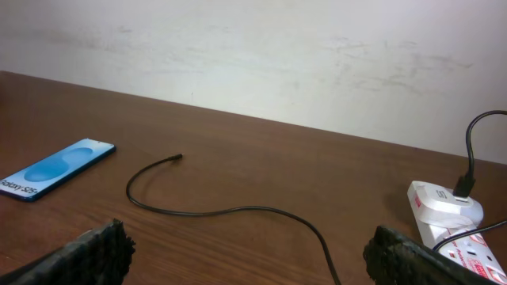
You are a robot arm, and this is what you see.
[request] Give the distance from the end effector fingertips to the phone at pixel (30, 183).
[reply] 41.3 cm
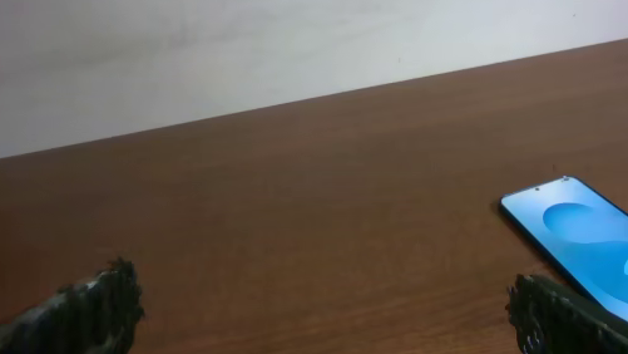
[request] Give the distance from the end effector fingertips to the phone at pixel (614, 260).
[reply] 27.3 cm
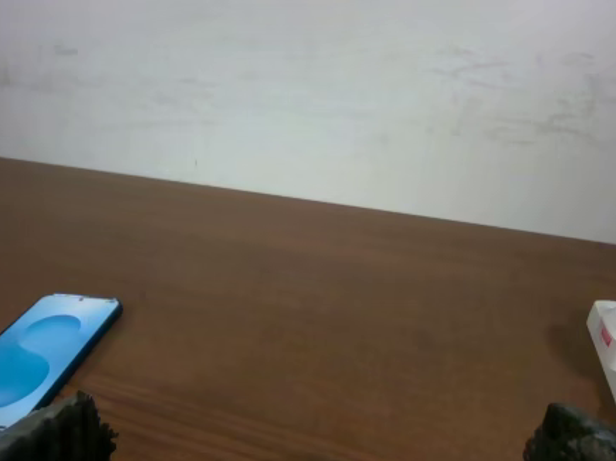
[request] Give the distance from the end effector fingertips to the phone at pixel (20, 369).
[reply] 32.3 cm
